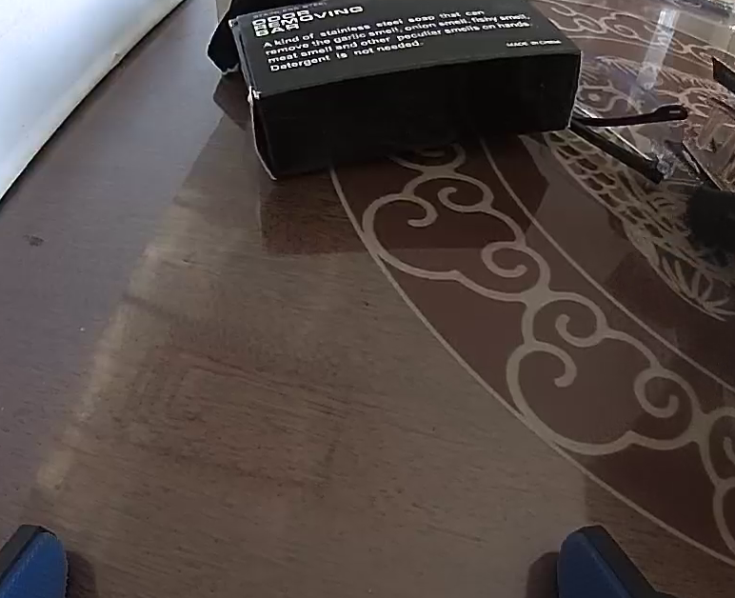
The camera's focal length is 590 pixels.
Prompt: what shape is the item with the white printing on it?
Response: a rectangular box

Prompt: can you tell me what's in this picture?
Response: a black box with white printing sits on a brown wood-look table with a pale swirly cloud pattern, with some dark items and clear plastic off to the right and two blue gripper tips at the bottom.

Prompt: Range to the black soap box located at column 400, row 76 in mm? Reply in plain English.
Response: Around 160 mm.

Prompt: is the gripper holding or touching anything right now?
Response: no, nothing

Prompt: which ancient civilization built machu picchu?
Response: the inca built machu picchu in the 15th century.

